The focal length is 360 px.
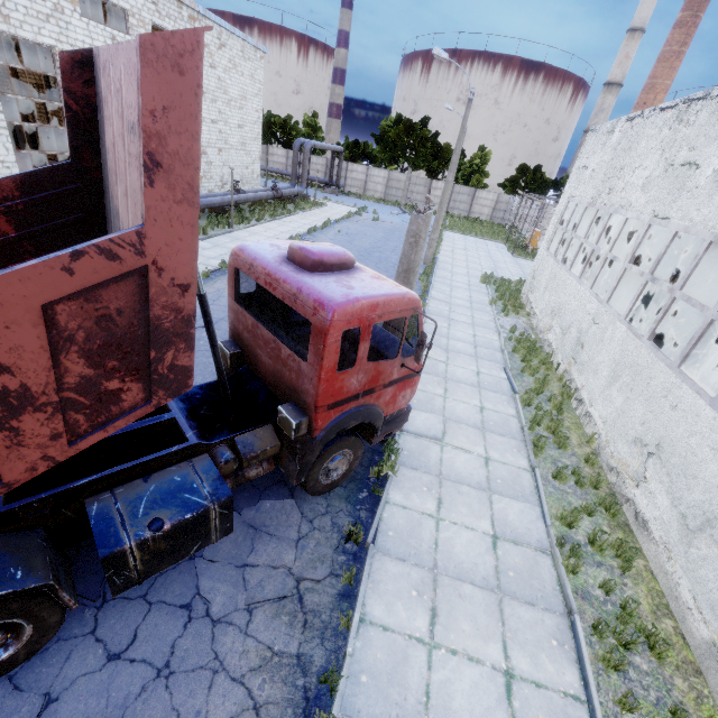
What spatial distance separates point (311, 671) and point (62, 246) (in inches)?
241

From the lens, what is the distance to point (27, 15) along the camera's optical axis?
14531 mm

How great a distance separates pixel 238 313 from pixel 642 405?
8474mm

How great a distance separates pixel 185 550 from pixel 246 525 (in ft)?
4.72

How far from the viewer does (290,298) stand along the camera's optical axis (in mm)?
4863

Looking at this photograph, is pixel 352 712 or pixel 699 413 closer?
pixel 352 712

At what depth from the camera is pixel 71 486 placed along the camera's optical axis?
3943mm

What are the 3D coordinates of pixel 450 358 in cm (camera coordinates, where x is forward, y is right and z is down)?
(1195, 304, -2)

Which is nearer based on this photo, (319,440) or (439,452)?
(319,440)

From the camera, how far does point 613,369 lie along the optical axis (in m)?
9.12

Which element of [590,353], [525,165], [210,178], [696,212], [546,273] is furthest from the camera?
[525,165]

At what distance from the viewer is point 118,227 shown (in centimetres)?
435

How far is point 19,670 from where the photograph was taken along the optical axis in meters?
3.86

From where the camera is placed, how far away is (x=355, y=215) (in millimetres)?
33938

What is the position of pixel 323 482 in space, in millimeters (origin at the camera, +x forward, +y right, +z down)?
(6164, -607, 2129)

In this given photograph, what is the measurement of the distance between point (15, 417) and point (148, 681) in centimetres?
345

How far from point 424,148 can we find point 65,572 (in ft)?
171

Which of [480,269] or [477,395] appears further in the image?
[480,269]

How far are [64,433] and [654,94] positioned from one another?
91655 millimetres

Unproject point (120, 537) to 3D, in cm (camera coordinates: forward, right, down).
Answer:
(375, -249, 187)

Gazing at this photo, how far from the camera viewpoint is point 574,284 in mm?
12914

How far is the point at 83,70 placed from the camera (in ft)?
13.1

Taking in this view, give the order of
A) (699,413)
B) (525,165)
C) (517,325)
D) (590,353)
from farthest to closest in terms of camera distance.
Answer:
(525,165) > (517,325) > (590,353) > (699,413)
